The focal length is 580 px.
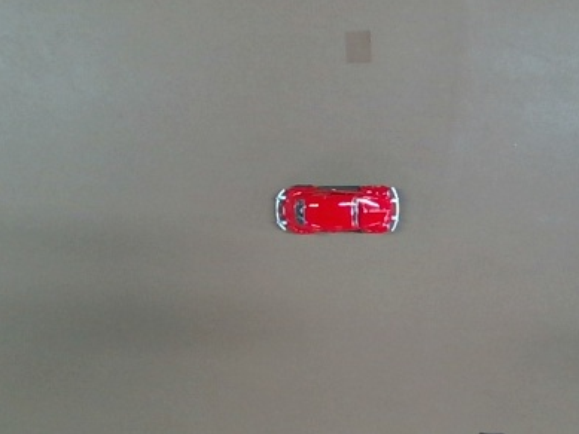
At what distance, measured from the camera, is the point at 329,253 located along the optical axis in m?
0.562

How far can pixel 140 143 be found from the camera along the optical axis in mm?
561

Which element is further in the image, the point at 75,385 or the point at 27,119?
the point at 75,385

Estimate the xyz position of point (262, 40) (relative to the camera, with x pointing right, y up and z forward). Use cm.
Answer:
(-2.3, 16.1, 53.6)

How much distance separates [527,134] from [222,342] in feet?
1.183

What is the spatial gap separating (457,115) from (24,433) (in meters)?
0.544

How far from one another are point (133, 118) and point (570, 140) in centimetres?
41.3

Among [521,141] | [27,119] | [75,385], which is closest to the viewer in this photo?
[521,141]

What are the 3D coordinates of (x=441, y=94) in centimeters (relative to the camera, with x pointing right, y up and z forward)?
(14.2, 11.4, 52.9)

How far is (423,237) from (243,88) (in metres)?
0.221

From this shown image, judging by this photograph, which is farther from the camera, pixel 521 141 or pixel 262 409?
pixel 262 409

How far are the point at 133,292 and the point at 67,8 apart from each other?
0.888 feet

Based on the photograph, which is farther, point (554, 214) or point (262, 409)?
point (262, 409)

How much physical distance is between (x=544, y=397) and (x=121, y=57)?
1.746 feet

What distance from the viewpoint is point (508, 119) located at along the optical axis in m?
0.527

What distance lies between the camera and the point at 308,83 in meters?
0.539

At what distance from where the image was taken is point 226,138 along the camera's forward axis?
553mm

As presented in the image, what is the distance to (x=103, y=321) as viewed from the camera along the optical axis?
59.1 centimetres

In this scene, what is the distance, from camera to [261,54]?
53.8 cm

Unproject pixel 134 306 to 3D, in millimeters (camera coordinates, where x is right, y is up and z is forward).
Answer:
(-152, -89, 586)

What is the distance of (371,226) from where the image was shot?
0.538 metres

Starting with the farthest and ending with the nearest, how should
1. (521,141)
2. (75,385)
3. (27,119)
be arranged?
(75,385) → (27,119) → (521,141)

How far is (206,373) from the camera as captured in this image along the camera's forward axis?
1.940 ft
